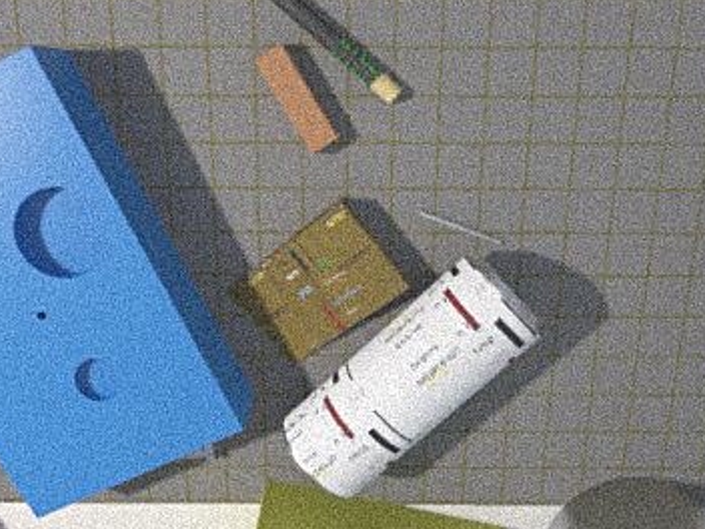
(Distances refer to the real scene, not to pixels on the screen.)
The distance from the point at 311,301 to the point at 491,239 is 0.097 m.
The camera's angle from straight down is 14 deg.
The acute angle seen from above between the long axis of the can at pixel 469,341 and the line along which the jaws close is 44 deg.
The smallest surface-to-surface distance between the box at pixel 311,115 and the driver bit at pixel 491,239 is 0.054 m.
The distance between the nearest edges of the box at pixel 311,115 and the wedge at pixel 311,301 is 0.026 m.
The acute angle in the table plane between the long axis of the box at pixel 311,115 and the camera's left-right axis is 58 deg.
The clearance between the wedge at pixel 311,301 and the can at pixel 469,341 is 0.007 m.
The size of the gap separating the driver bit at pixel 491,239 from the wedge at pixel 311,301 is 0.024 m.
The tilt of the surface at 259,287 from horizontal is 14 deg.
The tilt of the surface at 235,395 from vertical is 1 deg.
